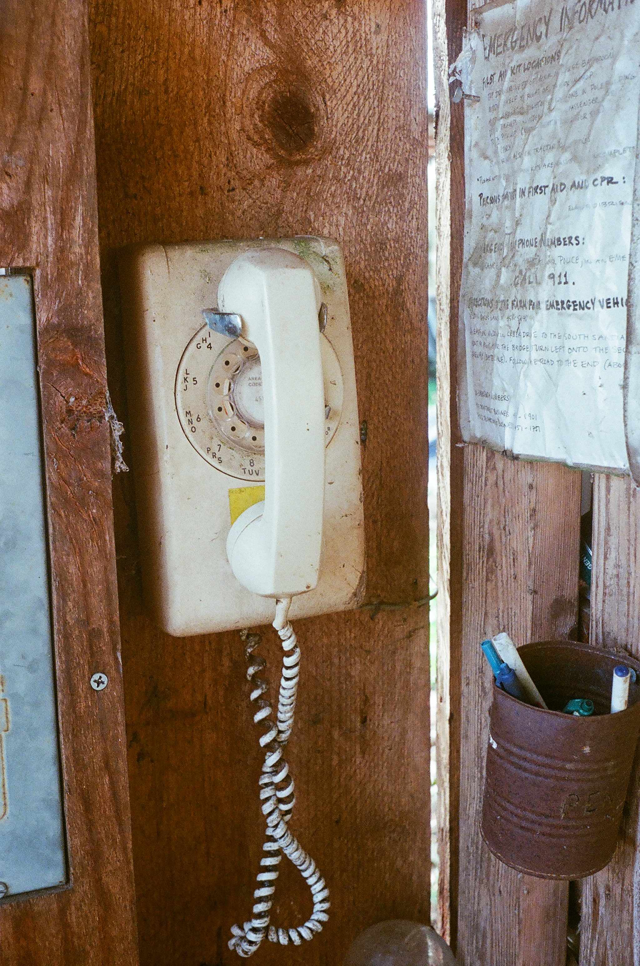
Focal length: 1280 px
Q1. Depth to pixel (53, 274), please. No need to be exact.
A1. 0.60m

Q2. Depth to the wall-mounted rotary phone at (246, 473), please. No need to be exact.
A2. 0.69m

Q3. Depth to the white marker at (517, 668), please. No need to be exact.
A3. 0.70m

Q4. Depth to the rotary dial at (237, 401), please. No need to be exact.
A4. 0.68m

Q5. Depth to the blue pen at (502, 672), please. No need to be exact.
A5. 0.69m

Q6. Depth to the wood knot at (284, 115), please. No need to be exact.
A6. 0.77m

